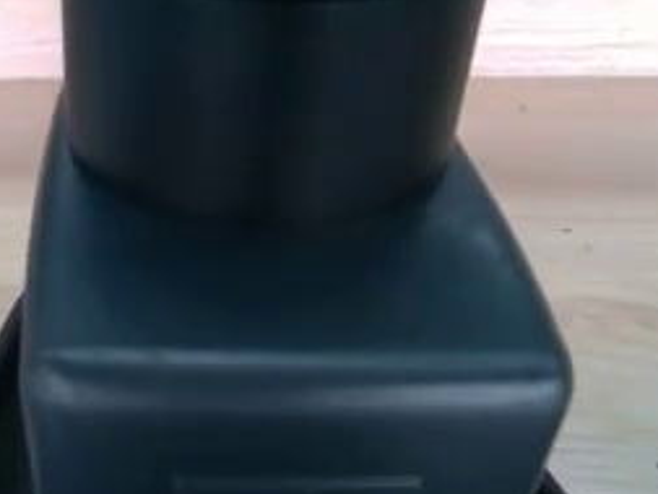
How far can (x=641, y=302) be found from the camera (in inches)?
13.07

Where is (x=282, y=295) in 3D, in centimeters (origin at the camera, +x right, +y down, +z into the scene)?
(-0.3, 0.3, 6.0)

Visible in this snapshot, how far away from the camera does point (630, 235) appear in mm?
368

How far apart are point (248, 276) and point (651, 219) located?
1.131ft

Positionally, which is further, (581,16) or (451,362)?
(581,16)

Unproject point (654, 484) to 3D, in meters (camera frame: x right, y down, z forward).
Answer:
(0.090, 0.068, 0.258)

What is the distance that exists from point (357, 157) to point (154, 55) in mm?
17

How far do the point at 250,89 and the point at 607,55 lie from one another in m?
0.469

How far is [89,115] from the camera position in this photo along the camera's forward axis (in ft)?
0.218

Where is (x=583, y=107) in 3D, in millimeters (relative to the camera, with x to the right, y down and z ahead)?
(122, -67, 465)

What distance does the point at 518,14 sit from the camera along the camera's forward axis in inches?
19.04

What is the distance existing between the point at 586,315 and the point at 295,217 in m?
0.275

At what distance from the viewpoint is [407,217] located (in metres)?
0.069

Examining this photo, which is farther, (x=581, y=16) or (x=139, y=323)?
(x=581, y=16)

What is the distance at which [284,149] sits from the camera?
0.209ft

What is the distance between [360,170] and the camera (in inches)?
2.62

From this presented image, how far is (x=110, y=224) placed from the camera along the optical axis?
0.210 feet

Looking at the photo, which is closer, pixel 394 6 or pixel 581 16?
pixel 394 6

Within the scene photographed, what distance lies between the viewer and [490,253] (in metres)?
0.067
